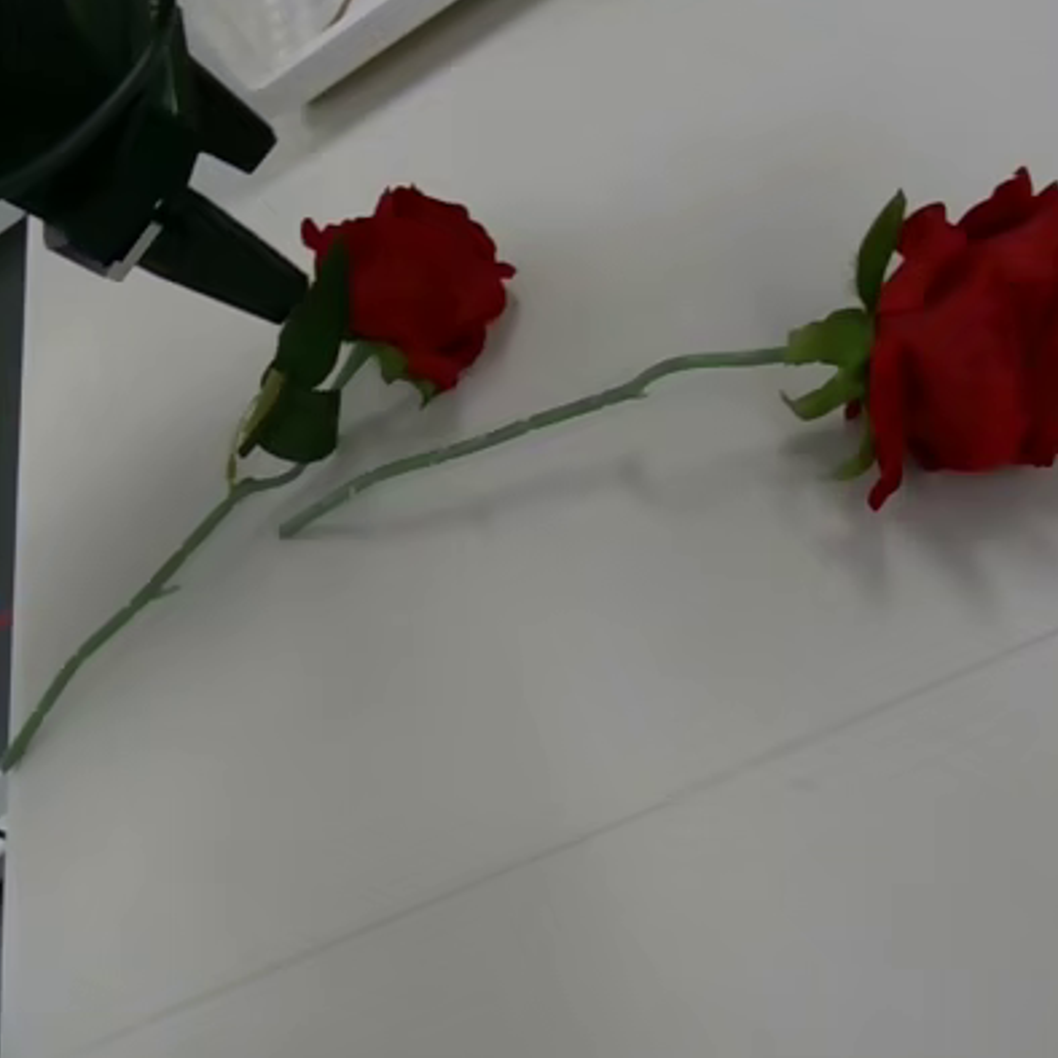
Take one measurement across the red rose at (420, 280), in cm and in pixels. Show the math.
Physical size ≈ 6.8 cm
Edges: (345, 224), (484, 328)
Size in pixels = sqrt((484 - 345)^2 + (328 - 224)^2) = 174 px
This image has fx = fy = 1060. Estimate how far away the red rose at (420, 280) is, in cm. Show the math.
Depth = focal length * physical size / size in pixels = 1060 * 6.8 / 174 = 41.4 cm
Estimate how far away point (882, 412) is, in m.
0.290
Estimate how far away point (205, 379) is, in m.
0.533
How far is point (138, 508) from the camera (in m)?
0.509
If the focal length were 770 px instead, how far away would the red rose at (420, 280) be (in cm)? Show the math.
Depth = focal length * physical size / size in pixels = 770 * 6.8 / 174 = 30.1 cm
